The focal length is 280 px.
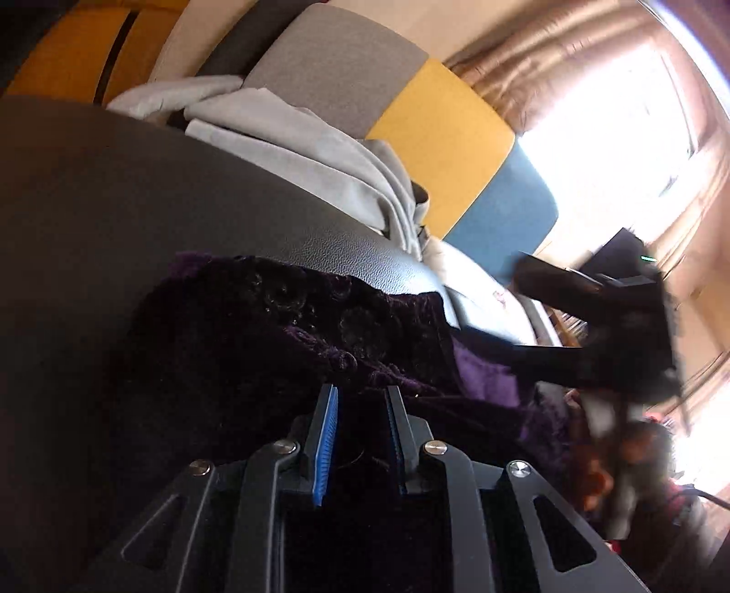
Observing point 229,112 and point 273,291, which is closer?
point 273,291

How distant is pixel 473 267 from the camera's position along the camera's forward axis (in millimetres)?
742

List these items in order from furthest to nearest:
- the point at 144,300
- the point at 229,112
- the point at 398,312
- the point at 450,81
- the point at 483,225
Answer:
the point at 483,225, the point at 450,81, the point at 229,112, the point at 398,312, the point at 144,300

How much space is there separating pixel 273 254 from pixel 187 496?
0.161m

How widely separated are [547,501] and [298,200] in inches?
10.79

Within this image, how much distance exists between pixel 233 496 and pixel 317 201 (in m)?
0.265

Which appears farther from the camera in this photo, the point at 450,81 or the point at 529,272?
the point at 450,81

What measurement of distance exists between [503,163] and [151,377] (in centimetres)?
95.1

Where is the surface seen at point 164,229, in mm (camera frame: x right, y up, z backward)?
(-122, 51, -135)

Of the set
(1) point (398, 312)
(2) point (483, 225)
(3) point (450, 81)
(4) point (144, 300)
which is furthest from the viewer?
(2) point (483, 225)

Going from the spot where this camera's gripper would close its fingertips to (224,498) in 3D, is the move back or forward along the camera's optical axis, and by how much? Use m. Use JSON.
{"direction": "back", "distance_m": 0.077}

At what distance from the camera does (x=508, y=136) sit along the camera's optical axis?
26.10 inches

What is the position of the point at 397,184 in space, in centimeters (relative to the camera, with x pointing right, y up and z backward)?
(8.2, 29.1, -58.3)

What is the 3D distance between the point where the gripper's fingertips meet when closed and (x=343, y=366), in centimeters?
1.2

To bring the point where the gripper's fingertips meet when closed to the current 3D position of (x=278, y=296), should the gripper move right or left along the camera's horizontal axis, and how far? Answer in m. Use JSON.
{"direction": "left", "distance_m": 0.043}

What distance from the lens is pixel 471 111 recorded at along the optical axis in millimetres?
613

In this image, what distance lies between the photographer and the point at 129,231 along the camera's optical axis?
11.7cm

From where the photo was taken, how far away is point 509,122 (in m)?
0.671

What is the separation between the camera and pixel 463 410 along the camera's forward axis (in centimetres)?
13.8

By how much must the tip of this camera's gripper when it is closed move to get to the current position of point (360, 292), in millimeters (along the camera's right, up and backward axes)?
(0, 47, -43)

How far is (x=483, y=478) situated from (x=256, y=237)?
0.621 feet

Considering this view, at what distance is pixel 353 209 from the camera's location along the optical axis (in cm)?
48.3

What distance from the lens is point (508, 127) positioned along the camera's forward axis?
65.9 centimetres

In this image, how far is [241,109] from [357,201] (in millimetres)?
308

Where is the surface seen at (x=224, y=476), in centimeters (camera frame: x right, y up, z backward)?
(-3.7, -4.5, -6.0)

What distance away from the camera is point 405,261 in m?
0.302

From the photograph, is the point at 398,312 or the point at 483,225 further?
the point at 483,225
